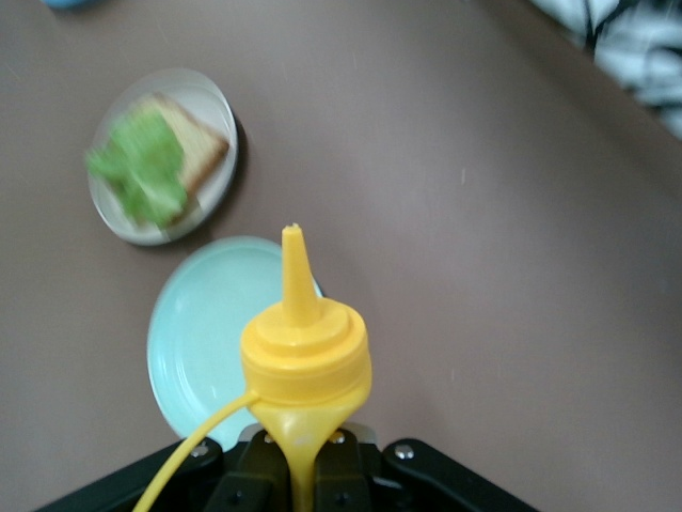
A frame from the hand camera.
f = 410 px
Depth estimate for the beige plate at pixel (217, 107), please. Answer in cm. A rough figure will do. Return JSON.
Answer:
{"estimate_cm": 47}
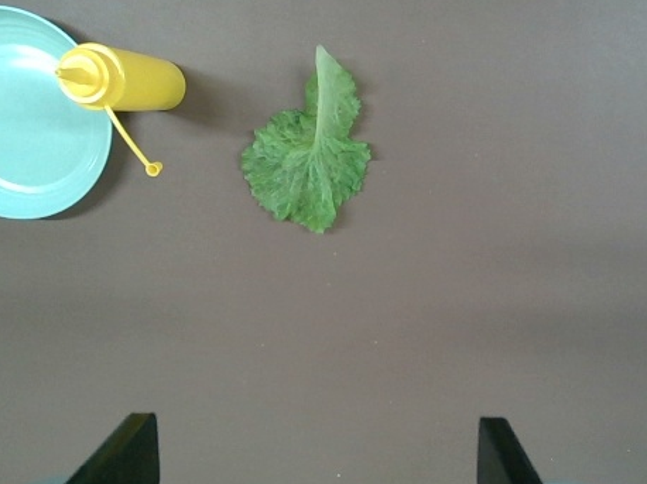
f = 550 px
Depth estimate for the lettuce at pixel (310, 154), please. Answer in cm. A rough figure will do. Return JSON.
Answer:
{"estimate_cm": 52}
